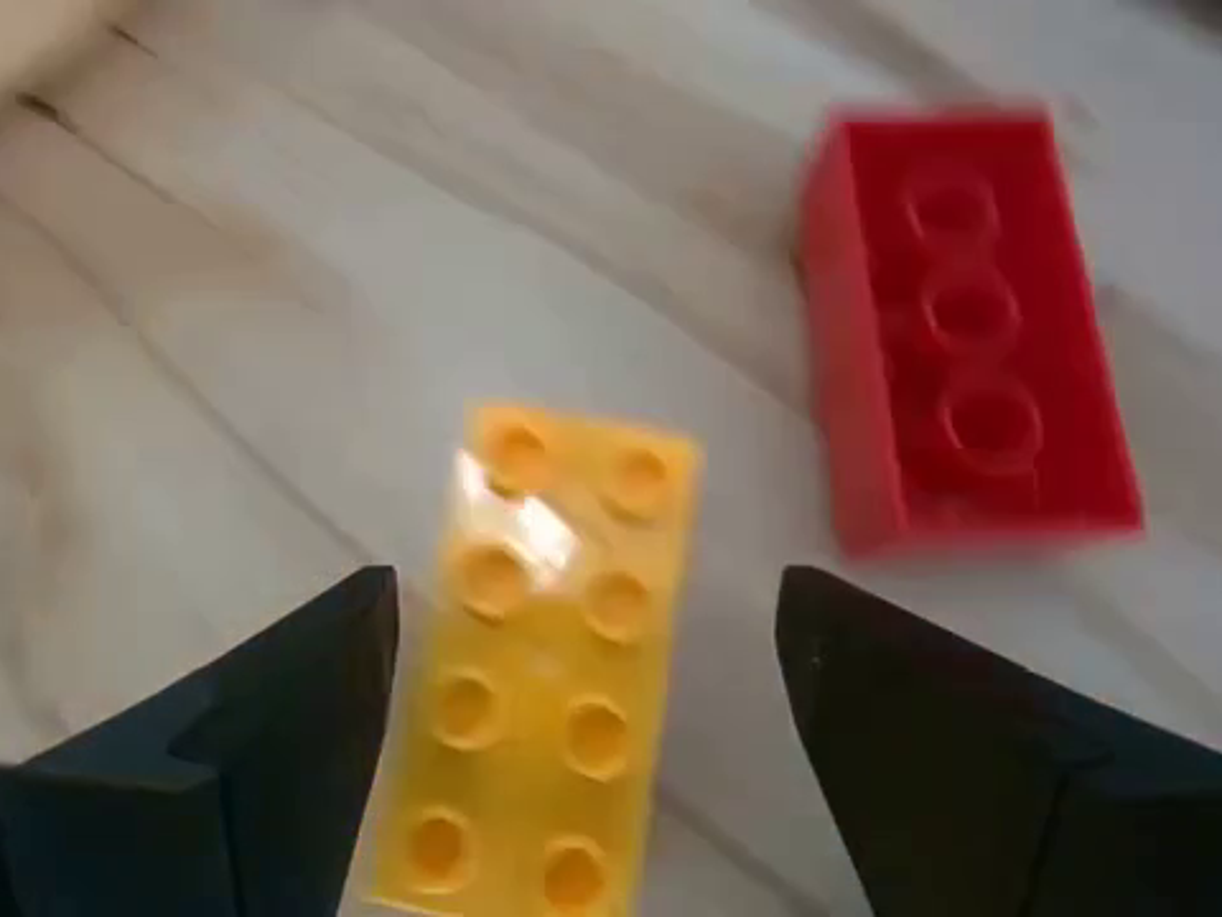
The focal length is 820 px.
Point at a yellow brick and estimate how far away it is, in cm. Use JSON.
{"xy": [543, 668], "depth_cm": 10.0}
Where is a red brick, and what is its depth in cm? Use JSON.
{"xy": [963, 334], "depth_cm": 11.1}
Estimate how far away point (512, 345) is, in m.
0.14
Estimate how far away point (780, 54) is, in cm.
15.0
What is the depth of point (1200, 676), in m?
0.12
